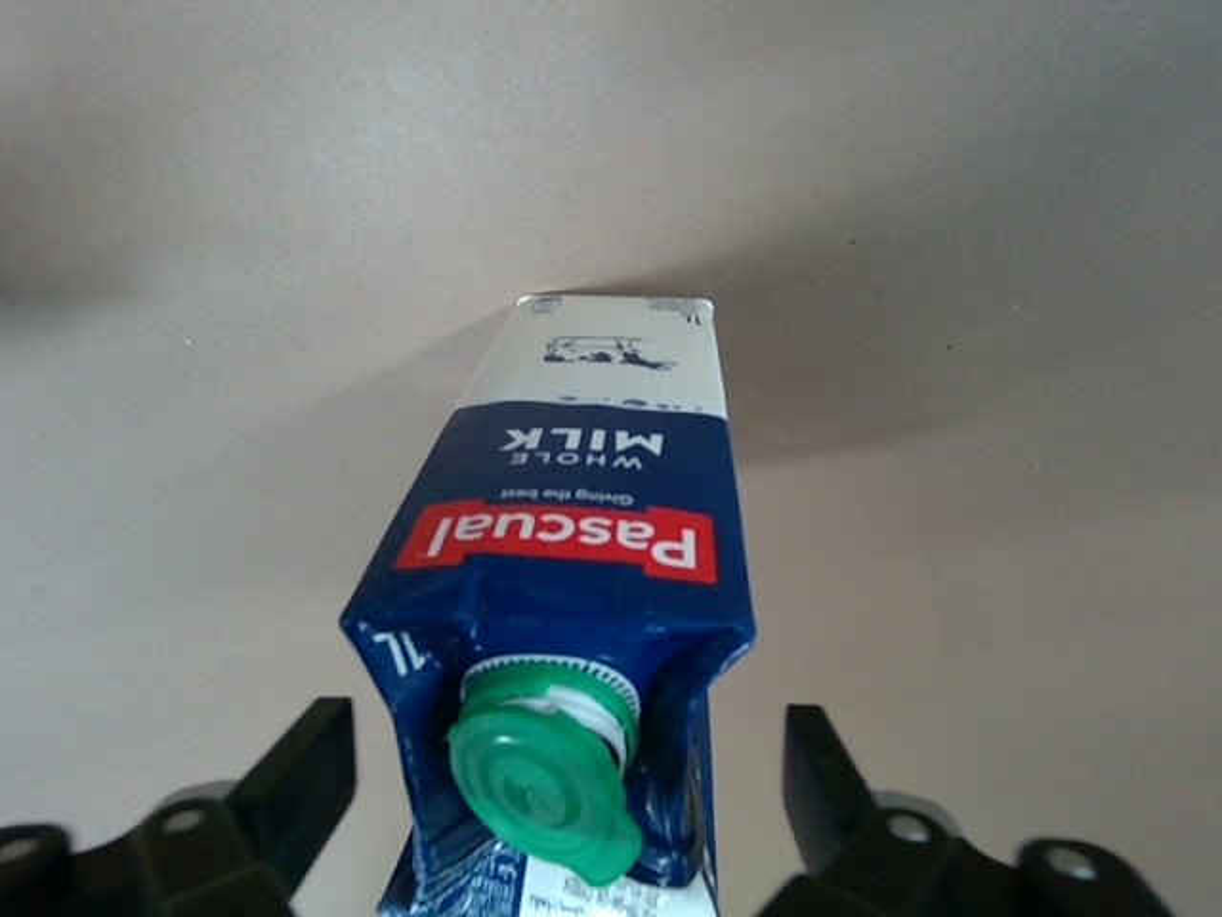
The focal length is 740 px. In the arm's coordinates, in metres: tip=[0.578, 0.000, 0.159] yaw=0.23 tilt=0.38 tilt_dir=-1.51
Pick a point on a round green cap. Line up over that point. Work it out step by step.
Round green cap: at (537, 774)
Going straight down, the gripper lands at: (570, 746)
Gap right in the image ≈ 0.001 m
Gap up in the image ≈ 0.036 m, after correcting for the viewing angle (in raw pixels, the point is below the landing spot)
Image right, in the arm's axes = (cos(yaw), sin(yaw)) = (cos(0.23), sin(0.23)) = (0.974, 0.228)
Image up, in the arm's axes = (-sin(yaw), cos(yaw)) = (-0.228, 0.974)
Move = gap right * image right + gap up * image up = 0.001 * (0.974, 0.228) + 0.036 * (-0.228, 0.974) = (-0.007, 0.035) m
New position = tip + move = (0.578, 0.000) + (-0.007, 0.035) = (0.571, 0.035) m
Distance to move = sqrt((-0.007)^2 + 0.035^2) = 0.036 m
Lined up before the move (within 0.02 m)? 0.036 >= 0.02, so no
